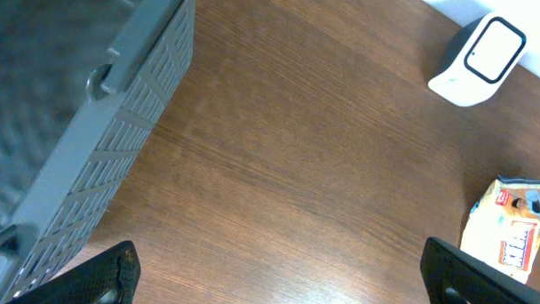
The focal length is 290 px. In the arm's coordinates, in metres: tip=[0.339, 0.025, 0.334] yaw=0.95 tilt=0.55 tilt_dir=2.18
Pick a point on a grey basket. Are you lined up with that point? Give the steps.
Grey basket: at (49, 223)
Where the gripper would land: (234, 188)
Offset right in the image ~ -0.107 m
Offset up in the image ~ -0.002 m
Image right, in the arm's axes = (cos(yaw), sin(yaw)) = (cos(0.95), sin(0.95)) = (0.582, 0.813)
Image up, in the arm's axes = (-sin(yaw), cos(yaw)) = (-0.813, 0.582)
Move = offset right * image right + offset up * image up = -0.107 * (0.582, 0.813) + (-0.002) * (-0.813, 0.582) = (-0.061, -0.088) m
Goal = tip + move = (0.339, 0.025) + (-0.061, -0.088) = (0.278, -0.063) m
Length of the move = sqrt((-0.061)**2 + (-0.088)**2) = 0.107 m
Lined up (within 0.02 m)? 0.107 >= 0.02, so no
